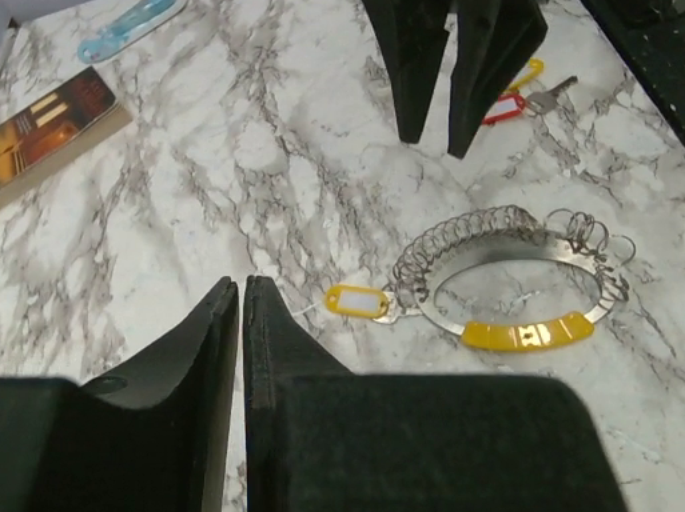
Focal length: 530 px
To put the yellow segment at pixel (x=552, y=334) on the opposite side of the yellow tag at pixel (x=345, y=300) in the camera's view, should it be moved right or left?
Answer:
Left.
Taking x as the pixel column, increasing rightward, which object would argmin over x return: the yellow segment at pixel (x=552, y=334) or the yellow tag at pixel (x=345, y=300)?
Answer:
The yellow tag.
